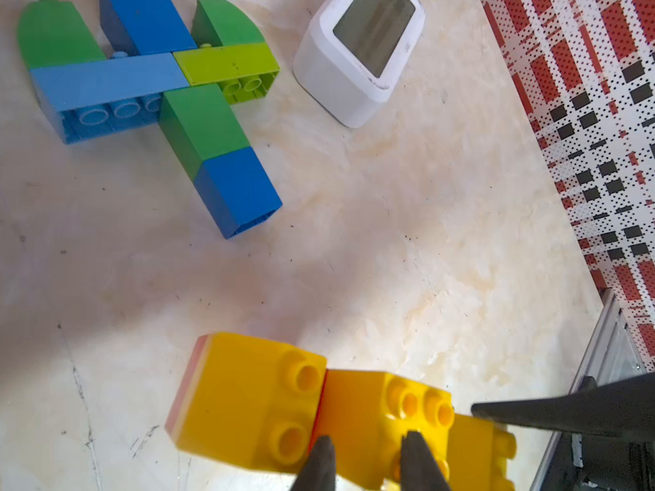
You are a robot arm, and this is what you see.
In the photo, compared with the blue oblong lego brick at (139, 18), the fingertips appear lower.
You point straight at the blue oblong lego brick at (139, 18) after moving 12.2cm left and 12.0cm up.
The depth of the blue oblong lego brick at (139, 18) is 17.6cm.
